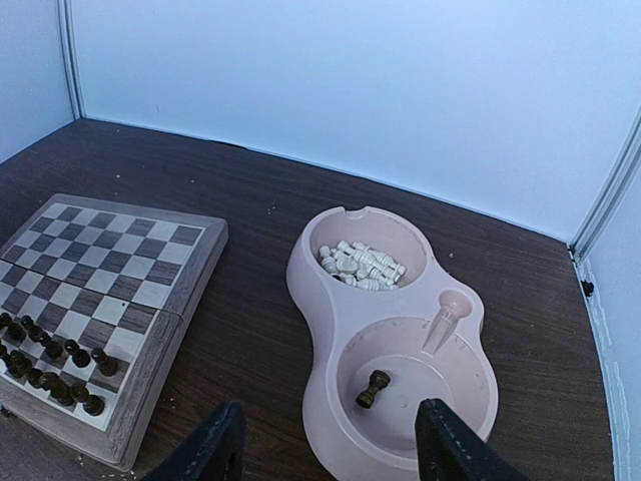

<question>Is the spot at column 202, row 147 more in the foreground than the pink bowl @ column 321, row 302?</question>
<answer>nope</answer>
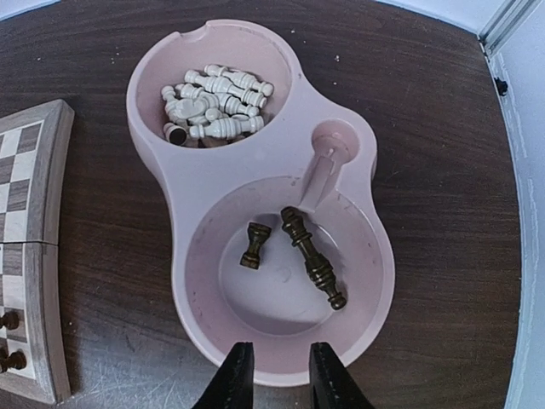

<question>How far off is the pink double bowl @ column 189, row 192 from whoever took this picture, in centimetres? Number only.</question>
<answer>17.5</answer>
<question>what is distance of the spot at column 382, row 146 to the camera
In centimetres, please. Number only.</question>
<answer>24.6</answer>
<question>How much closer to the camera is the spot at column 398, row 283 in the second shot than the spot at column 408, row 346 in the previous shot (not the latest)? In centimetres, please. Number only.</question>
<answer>7.0</answer>
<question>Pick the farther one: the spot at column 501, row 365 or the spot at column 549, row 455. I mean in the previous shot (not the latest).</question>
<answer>spot at column 501, row 365</answer>
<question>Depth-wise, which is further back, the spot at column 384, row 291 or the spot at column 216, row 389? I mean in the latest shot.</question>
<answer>spot at column 384, row 291</answer>
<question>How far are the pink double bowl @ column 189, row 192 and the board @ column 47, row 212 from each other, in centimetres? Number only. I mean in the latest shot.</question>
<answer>14.8</answer>
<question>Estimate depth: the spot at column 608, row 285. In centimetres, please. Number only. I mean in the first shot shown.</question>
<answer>40.8</answer>
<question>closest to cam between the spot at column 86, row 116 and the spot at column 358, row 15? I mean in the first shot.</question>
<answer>spot at column 358, row 15</answer>
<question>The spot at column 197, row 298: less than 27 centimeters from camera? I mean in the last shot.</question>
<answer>yep</answer>
